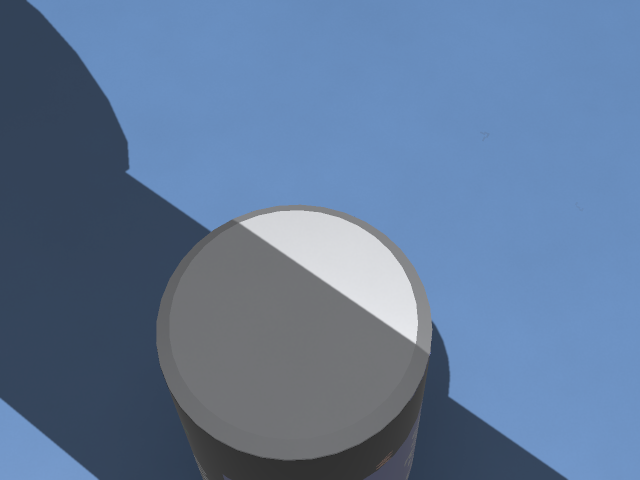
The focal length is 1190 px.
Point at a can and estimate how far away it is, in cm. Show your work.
Pixel: (297, 348)
Edges: (156, 342), (430, 342)
Apparent size = 430 - 156 = 274 px
Real size ≈ 7.3 cm
Depth = focal length · real size / apparent size = 1190 · 7.3 / 274 = 31.7 cm
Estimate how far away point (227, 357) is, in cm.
31.2
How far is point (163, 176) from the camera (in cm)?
46.5
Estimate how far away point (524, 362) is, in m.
0.43
